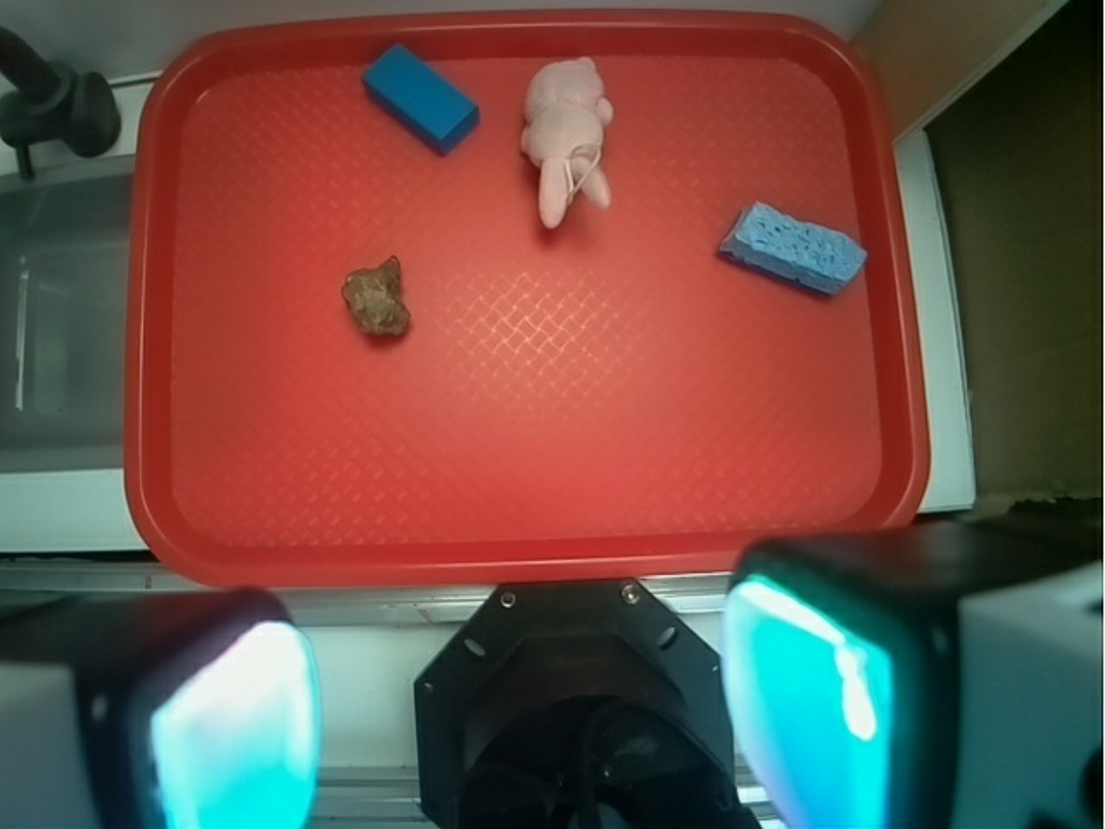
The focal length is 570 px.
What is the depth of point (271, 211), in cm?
31.1
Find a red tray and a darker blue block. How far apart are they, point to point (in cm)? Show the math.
Red tray: at (518, 536), depth ≈ 29.9 cm
Darker blue block: at (418, 97), depth ≈ 30.5 cm
Gap in the image plane ≈ 24.4 cm
Depth gap = 30.5 - 29.9 = 0.6 cm
Straight-line distance = √(gap in the image plane² + depth gap²) = √(24.4² + 0.6²) = 24.4 cm
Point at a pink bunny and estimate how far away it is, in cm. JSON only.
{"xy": [565, 133], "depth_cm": 28.6}
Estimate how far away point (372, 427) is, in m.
0.302
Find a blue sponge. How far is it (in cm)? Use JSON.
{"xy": [793, 247], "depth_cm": 29.4}
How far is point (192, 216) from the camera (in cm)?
30.9
